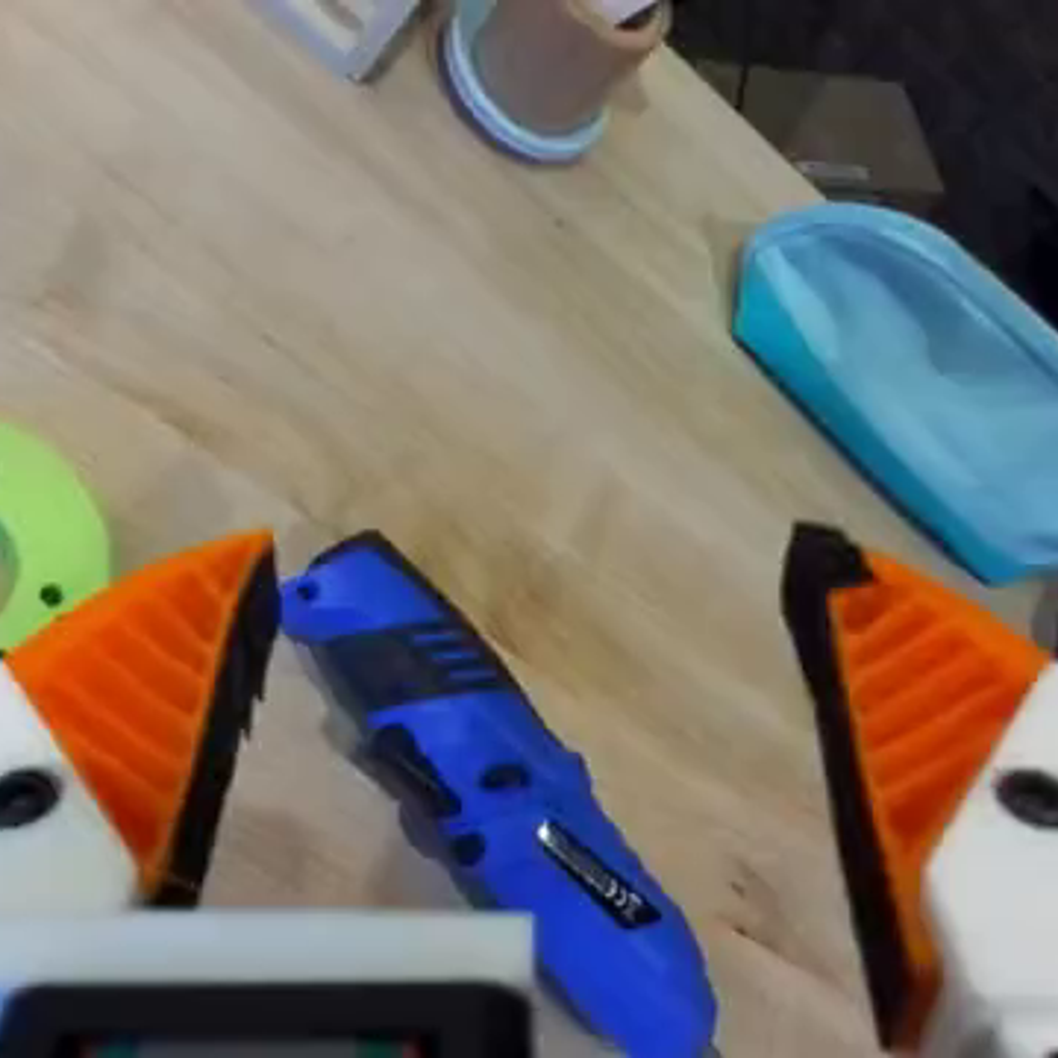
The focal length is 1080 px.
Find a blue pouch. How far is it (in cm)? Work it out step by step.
Location: (944, 383)
Endpoints: (863, 465), (1023, 305)
Span in the image = √((1023 - 863)² + (465 - 305)²) = 226 px
Physical span ≈ 9.8 cm
Depth = focal length · physical span / span in the image = 1080 · 9.8 / 226 = 46.8 cm
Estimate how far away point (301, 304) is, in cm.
37.5
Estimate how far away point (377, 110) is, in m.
0.416
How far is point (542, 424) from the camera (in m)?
0.420
